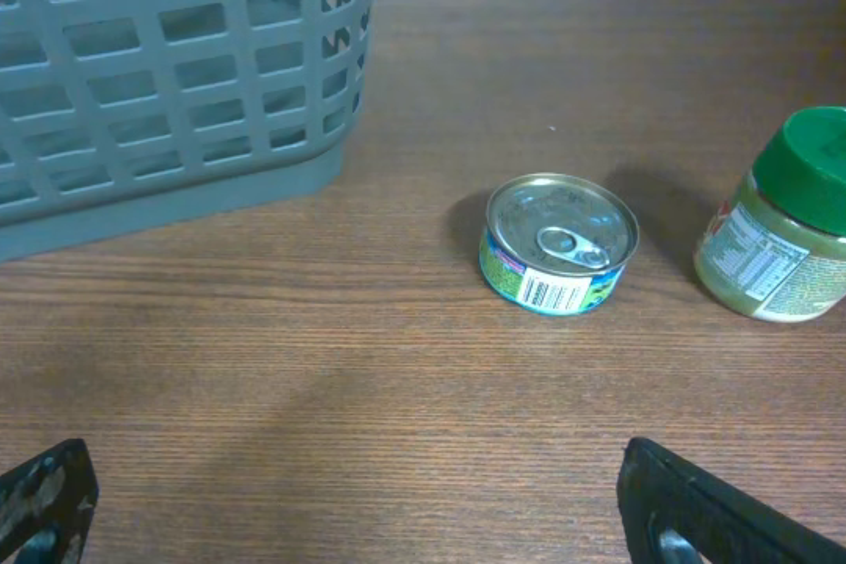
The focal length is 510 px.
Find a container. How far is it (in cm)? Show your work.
Position in the image: (780, 253)
Edge pixels: (780, 130), (780, 320)
Span in pixels = 320 - 130 = 190 px
Physical span: about 9.3 cm
Distance = focal length * physical span / span in pixels = 510 * 9.3 / 190 = 25.0 cm
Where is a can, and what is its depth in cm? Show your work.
Position in the image: (561, 234)
Edge pixels: (485, 212), (621, 273)
Span in pixels = sqrt((621 - 485)^2 + (273 - 212)^2) = 149 px
Physical span: about 7.2 cm
Distance = focal length * physical span / span in pixels = 510 * 7.2 / 149 = 24.6 cm
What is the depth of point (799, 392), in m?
0.234
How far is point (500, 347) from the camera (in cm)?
25.2
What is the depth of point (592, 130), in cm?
36.9
